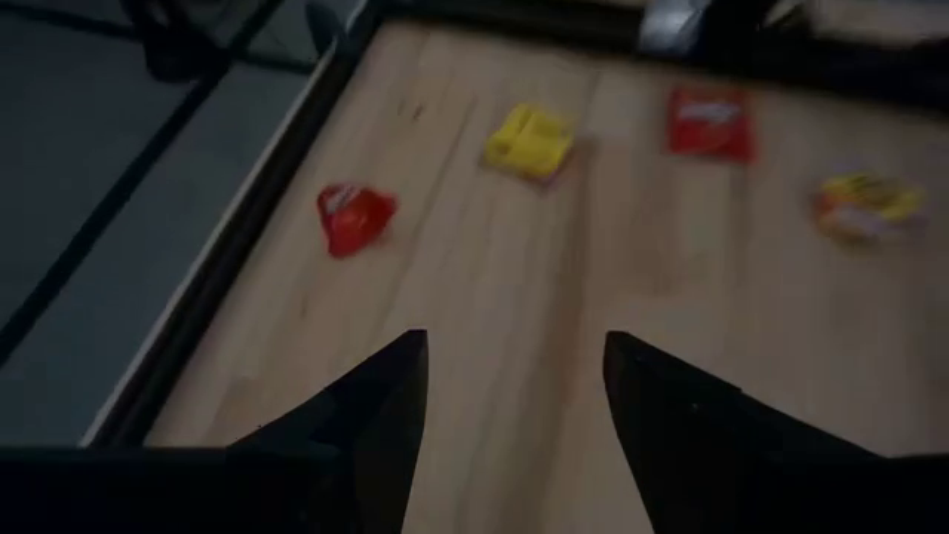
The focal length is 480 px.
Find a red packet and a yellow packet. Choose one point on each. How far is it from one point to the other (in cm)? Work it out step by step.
Red packet: at (353, 215), depth ≈ 39.4 cm
Yellow packet: at (530, 141), depth ≈ 44.0 cm
Gap in the image plane ≈ 16.7 cm
Depth gap = 44.0 - 39.4 = 4.6 cm
Straight-line distance = √(gap in the image plane² + depth gap²) = √(16.7² + 4.6²) = 17.3 cm
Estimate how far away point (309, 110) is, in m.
0.46
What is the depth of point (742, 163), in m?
0.44
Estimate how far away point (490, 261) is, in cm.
39.2
